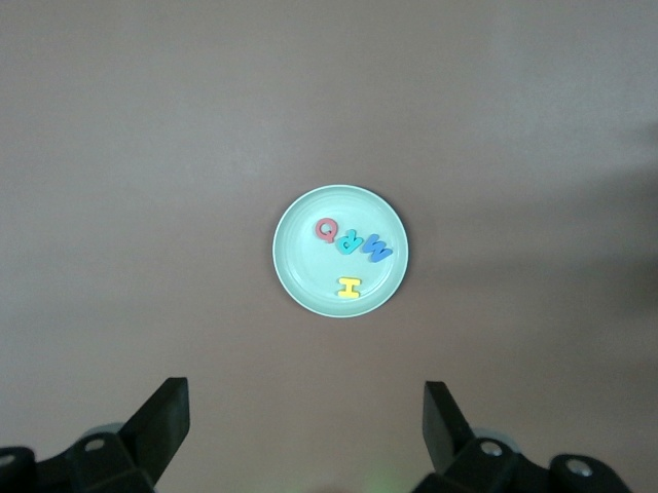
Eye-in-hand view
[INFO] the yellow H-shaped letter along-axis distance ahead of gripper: 447 mm
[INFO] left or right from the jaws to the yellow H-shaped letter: right
